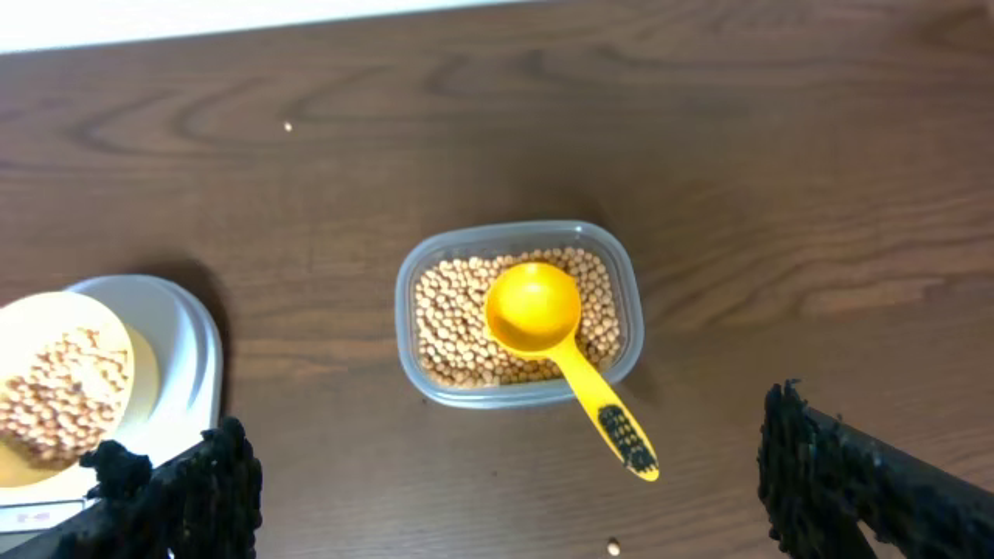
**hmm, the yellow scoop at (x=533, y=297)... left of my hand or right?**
Right.

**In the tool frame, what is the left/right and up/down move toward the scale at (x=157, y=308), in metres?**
0.247 metres to the left, then 0.102 metres down.

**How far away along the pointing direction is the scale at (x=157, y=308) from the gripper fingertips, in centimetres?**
25.1 centimetres.

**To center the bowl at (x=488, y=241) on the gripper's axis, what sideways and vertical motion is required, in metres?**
0.004 metres to the left, then 0.052 metres down.

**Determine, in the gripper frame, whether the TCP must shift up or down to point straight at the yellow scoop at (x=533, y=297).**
Down.

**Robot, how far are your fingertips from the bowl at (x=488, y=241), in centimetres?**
26.3 centimetres.

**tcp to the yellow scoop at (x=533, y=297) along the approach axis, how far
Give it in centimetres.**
23.5 centimetres.

